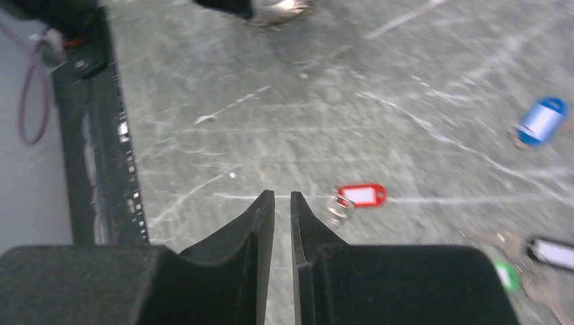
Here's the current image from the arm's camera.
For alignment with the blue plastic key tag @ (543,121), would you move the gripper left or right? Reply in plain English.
Compared with the jaws, the blue plastic key tag @ (543,121) is off to the right.
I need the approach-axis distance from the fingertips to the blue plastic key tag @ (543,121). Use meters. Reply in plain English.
In the pointing direction, the distance still to close between the jaws and the blue plastic key tag @ (543,121) is 0.111 m.
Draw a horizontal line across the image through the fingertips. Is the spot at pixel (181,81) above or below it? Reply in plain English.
In the image, the spot at pixel (181,81) is above the fingertips.
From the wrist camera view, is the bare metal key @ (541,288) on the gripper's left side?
Nope
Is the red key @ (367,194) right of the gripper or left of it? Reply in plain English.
Horizontally, the red key @ (367,194) is offset from the gripper to the right.
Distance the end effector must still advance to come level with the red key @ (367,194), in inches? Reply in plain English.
Ignoring sideways offset, the red key @ (367,194) is ahead of the fingertips along the approach axis by 3.2 in.
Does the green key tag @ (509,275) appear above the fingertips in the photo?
Nope.
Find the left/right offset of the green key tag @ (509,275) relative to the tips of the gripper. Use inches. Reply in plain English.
Lining my fingers up with the green key tag @ (509,275) takes a sideways move of 7.4 in right.
